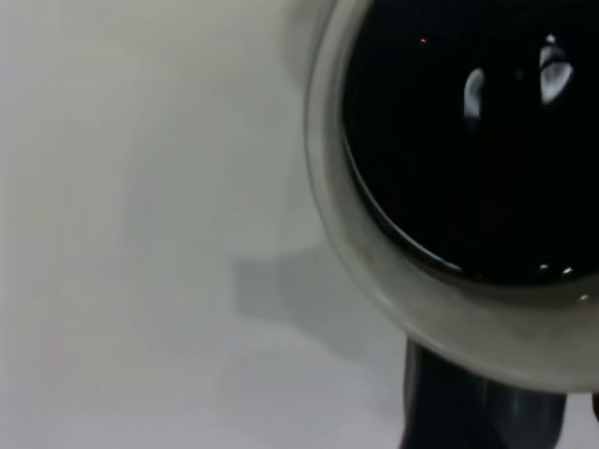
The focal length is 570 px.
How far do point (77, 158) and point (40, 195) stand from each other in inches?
0.85

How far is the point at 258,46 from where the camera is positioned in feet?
0.58

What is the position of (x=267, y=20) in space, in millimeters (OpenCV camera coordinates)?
(-12, -64, 175)

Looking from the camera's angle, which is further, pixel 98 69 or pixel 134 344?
pixel 134 344

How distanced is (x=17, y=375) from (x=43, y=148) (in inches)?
3.91

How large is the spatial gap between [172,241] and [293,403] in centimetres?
7.7

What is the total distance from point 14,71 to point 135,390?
0.415 ft

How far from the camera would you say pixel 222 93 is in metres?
0.18

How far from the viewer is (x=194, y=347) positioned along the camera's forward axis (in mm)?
219

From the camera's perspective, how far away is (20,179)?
8.16 inches

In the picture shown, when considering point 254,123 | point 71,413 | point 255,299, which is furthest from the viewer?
point 71,413

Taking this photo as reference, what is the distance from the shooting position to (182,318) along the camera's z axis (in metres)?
0.22

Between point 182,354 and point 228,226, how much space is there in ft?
0.19

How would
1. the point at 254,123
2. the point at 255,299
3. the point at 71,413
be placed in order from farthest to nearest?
the point at 71,413, the point at 255,299, the point at 254,123

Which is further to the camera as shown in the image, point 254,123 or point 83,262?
point 83,262

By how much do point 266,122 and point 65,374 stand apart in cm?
13.5

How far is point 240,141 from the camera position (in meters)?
0.19

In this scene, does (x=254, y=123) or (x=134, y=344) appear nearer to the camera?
(x=254, y=123)

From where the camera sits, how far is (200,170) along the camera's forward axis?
7.67 inches

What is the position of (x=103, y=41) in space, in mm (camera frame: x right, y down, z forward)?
(-65, -61, 187)

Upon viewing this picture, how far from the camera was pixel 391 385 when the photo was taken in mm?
210

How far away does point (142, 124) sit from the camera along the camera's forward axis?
0.633 feet

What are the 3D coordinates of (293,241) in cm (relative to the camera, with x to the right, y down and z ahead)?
(-0.4, 0.4, 19.8)
